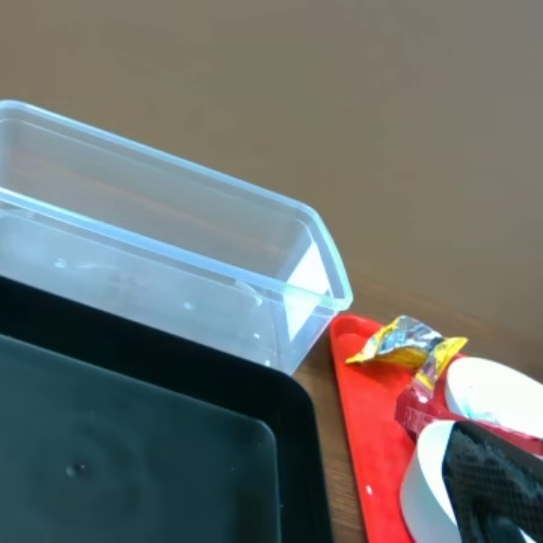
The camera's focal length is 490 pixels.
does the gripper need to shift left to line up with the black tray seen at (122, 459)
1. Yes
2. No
1.

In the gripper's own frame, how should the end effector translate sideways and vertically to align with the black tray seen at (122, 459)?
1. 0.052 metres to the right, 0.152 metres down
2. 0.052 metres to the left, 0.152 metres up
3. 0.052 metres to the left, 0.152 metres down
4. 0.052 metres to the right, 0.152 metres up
3.

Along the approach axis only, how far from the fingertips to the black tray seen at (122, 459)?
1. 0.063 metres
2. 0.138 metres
2.

